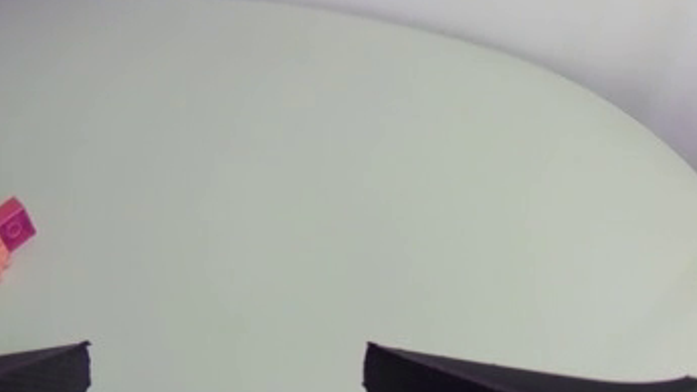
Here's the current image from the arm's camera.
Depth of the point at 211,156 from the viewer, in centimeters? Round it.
39
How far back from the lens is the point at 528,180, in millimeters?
439
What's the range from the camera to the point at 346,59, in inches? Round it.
21
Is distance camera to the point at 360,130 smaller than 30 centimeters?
no
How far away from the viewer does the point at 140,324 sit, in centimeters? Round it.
27
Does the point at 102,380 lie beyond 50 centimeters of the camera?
no
